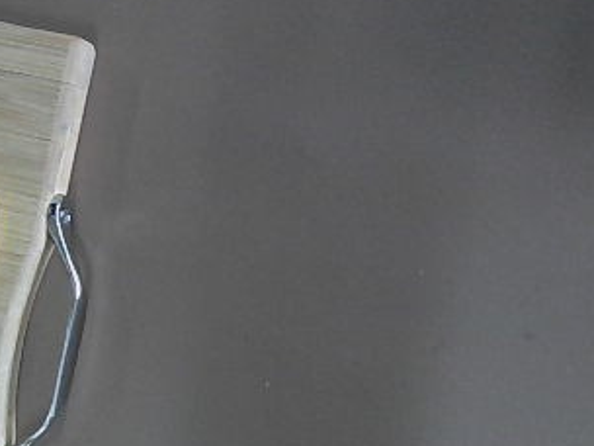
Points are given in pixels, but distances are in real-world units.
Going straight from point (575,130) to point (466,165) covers 4 cm.
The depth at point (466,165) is 34 cm.
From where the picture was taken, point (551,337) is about 33 cm away.
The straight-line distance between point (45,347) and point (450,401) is 16 cm.
